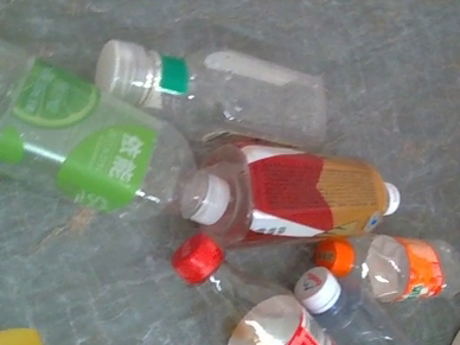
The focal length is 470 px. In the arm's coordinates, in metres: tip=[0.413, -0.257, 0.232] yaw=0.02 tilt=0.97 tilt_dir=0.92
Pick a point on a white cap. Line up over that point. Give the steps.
White cap: pixel (207, 199)
Spot straight below the gripper: (11, 308)
Offset right in the picture ≈ 0.095 m
Offset up in the picture ≈ 0.064 m
Picture right, in the arm's axes = (cos(yaw), sin(yaw)) = (cos(0.02), sin(0.02)) = (1.000, 0.020)
Picture up, in the arm's axes = (-sin(yaw), cos(yaw)) = (-0.020, 1.000)
Move = offset right × picture right + offset up × picture up = 0.095 × (1.000, 0.020) + 0.064 × (-0.020, 1.000) = (0.094, 0.066) m
Goal = tip + move = (0.413, -0.257) + (0.094, 0.066) = (0.507, -0.191) m
Distance to move = √(0.094² + 0.066²) = 0.115 m
Lined up to begin with (within 0.02 m)? 0.115 ≥ 0.02, so no
